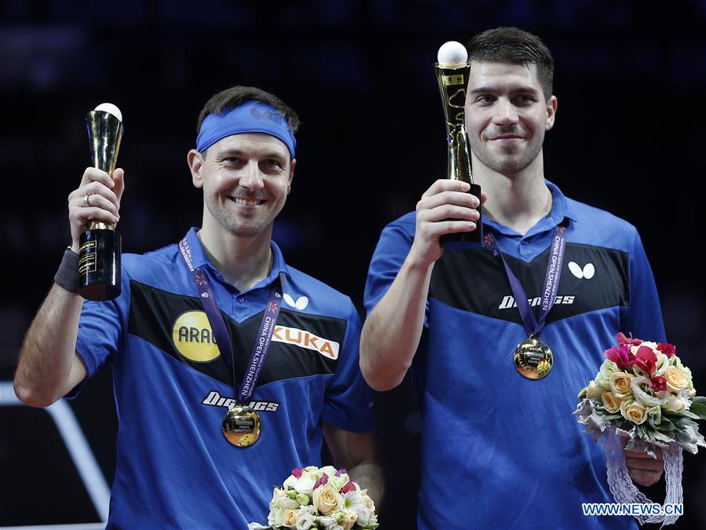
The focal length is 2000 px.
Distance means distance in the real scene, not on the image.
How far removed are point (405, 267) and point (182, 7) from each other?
26.2 ft

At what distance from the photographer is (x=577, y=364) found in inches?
252

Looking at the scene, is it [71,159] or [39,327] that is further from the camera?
[71,159]

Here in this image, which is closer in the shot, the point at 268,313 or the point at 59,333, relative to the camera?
the point at 59,333

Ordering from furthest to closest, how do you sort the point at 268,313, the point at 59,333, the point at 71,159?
the point at 71,159 > the point at 268,313 > the point at 59,333

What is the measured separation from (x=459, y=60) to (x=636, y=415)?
3.78ft

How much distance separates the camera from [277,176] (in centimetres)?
679

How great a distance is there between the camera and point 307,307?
22.5 feet

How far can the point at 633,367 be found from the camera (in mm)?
5852

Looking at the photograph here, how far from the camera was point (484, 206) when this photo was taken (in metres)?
6.80

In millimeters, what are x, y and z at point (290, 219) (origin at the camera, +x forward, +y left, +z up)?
(13125, 412, 298)

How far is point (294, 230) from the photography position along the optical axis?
514 inches

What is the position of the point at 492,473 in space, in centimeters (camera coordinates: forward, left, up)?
(618, -43, -64)

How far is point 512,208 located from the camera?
6.79 m

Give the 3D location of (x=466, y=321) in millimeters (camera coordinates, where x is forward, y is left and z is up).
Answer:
(6410, -364, -181)

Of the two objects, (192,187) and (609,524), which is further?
(192,187)

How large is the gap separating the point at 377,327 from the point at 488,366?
571 mm

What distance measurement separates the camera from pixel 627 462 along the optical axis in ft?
19.8

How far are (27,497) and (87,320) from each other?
2356 millimetres

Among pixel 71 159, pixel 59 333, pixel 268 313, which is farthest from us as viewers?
pixel 71 159

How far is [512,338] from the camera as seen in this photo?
6.36 metres

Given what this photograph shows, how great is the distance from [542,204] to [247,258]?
3.38 feet

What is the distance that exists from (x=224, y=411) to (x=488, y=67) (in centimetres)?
146
